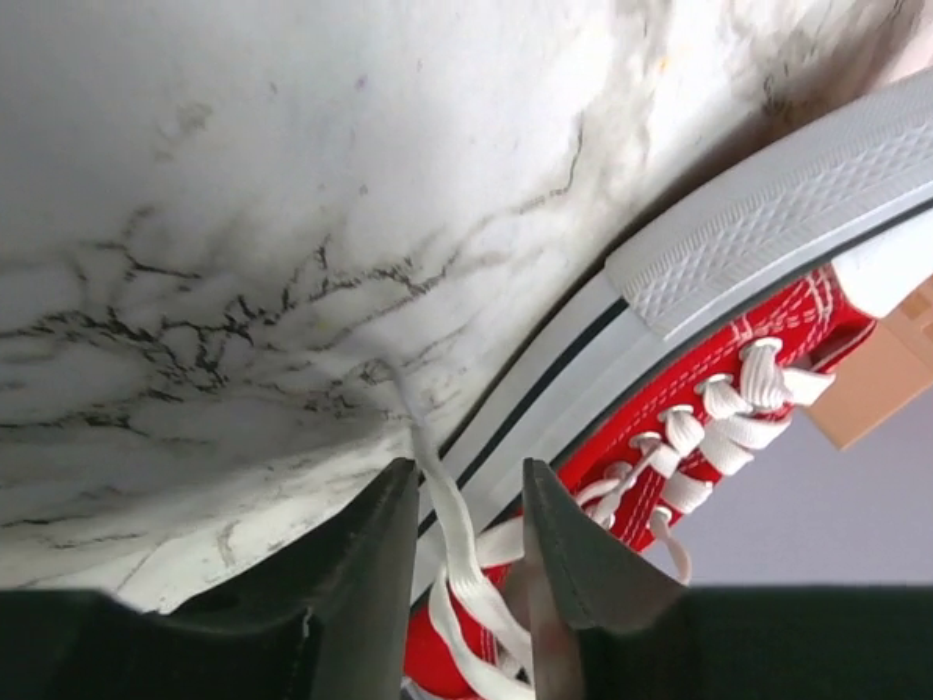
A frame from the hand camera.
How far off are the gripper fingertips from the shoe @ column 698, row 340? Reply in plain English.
5.7 cm.

